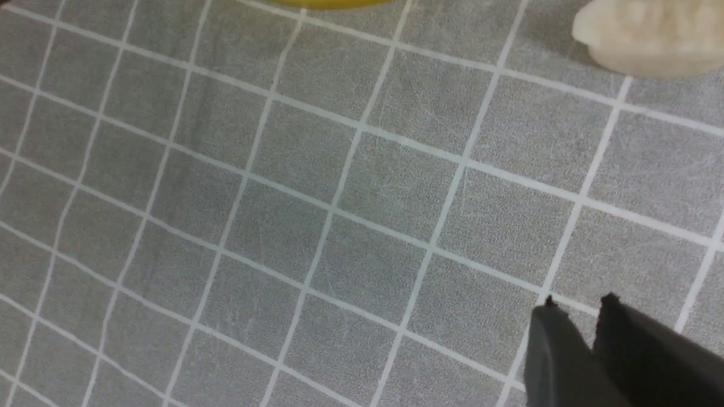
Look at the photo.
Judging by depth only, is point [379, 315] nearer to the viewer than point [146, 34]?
yes
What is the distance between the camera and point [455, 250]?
235 mm
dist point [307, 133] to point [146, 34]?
109 mm
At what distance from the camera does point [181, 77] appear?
284 mm
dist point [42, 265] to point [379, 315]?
201 mm
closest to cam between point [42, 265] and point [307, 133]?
point [307, 133]
